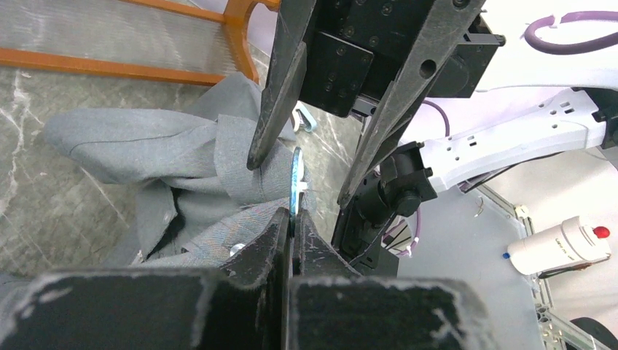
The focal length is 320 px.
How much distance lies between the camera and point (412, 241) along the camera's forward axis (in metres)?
0.566

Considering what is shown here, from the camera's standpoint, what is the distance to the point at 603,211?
3.000ft

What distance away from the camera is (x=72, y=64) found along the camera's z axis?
39.3 centimetres

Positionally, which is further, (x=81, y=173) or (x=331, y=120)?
(x=331, y=120)

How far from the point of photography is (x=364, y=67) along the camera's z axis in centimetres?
18.9

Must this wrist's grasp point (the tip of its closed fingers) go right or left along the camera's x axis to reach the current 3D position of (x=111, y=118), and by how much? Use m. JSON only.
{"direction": "left", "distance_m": 0.164}

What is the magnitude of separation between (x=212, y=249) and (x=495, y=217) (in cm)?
80.3

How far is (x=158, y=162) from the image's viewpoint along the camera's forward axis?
256mm

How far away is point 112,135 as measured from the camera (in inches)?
10.41

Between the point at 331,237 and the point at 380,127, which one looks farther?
the point at 331,237

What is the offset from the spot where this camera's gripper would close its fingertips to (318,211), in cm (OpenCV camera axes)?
(2.3, 3.7, 35.4)

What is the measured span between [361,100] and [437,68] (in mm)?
62

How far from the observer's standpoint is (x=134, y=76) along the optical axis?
43.2 centimetres

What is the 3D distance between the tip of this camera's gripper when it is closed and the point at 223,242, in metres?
0.067

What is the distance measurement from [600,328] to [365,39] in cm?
157.2

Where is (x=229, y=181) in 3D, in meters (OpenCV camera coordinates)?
(-0.055, 0.003, 0.222)

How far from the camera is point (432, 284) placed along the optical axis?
34 mm

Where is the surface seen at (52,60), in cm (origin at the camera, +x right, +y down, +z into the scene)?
(-31.5, -14.4, 38.3)

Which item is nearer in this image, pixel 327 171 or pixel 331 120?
pixel 327 171

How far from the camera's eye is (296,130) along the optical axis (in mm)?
553

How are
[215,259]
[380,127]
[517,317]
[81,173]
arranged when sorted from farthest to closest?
[517,317]
[81,173]
[215,259]
[380,127]

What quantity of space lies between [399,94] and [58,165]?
375 mm

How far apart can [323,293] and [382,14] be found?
17.4 centimetres

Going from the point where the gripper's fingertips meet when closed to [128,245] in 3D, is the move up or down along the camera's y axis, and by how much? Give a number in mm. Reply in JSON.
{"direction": "down", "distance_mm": 55}

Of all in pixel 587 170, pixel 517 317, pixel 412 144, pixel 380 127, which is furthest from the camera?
pixel 587 170

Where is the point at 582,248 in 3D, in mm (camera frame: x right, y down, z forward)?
(537, 139, 608)

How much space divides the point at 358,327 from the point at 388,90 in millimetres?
147
